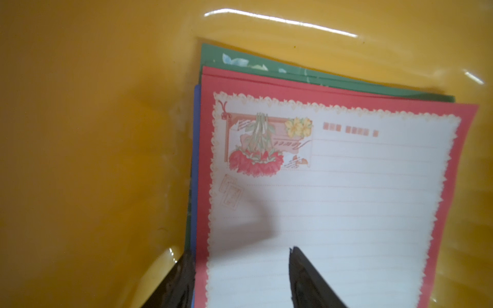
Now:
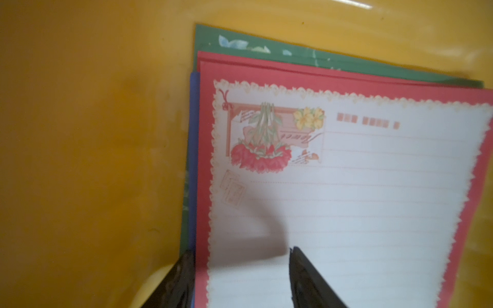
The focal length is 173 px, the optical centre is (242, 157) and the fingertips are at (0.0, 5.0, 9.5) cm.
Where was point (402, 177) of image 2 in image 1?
[382, 180]
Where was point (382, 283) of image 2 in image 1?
[371, 280]
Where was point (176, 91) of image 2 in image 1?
[183, 103]
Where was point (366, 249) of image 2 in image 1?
[355, 247]
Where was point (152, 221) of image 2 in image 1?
[161, 221]
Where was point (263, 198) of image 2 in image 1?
[258, 199]
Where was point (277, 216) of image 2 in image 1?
[271, 216]
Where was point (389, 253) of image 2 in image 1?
[374, 250]
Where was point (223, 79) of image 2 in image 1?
[222, 91]
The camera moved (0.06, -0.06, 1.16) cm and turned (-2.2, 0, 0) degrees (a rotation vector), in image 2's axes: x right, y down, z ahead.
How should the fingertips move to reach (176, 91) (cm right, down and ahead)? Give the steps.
Same point in image 1: (183, 103)
Lens distortion: small
With the camera's turn undone = (183, 103) rotated by (2.2, 0, 0) degrees = (182, 96)
Disparity in x = 182 - 176 = 6 px, too small to triangulate
Depth by eye ≈ 8.4 cm
Right of the camera ≈ -3.2 cm
Down from the camera ≈ -3.0 cm
From the fingertips = (right, down, depth) - fingertips = (-3.2, -3.0, 8.4) - (0.0, 5.0, 9.5) = (-3.2, -8.0, -1.1) cm
Between the fingers? no
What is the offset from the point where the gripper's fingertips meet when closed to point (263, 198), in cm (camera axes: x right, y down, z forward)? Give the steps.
Same point in image 1: (258, 199)
Lens distortion: small
With the camera's turn undone = (258, 199) rotated by (2.2, 0, 0) degrees = (258, 192)
Disparity in y = 192 - 198 = -6 px, too small to triangulate
Depth by eye ≈ 9.4 cm
Right of the camera = (x - centre x) * depth / focal length = (263 - 242) * 9.4 / 173 = 1.1 cm
Down from the camera = (y - centre y) * depth / focal length = (198 - 157) * 9.4 / 173 = 2.2 cm
From the fingertips = (right, down, depth) - fingertips = (1.1, 2.2, 9.4) - (0.0, 5.0, 9.5) = (1.1, -2.8, -0.1) cm
Between the fingers? no
